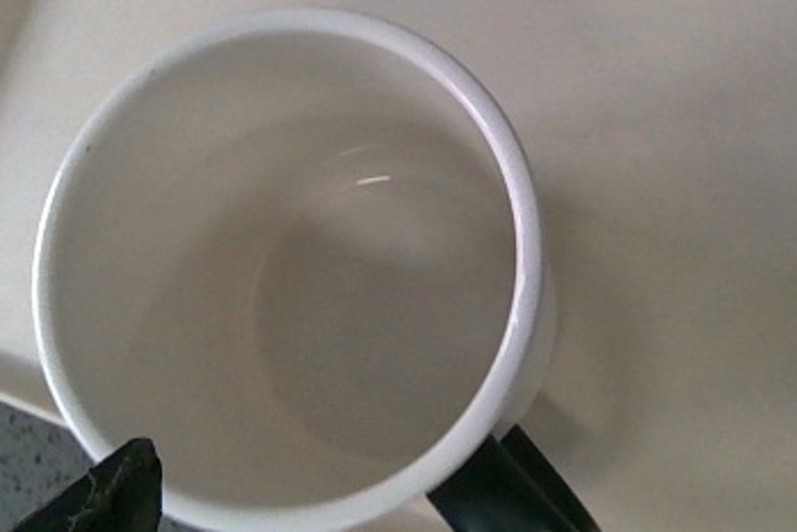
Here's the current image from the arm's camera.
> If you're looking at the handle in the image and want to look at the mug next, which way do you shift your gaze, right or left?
Left
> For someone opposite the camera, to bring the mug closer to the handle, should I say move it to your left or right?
Left
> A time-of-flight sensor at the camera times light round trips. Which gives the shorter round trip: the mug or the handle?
The handle
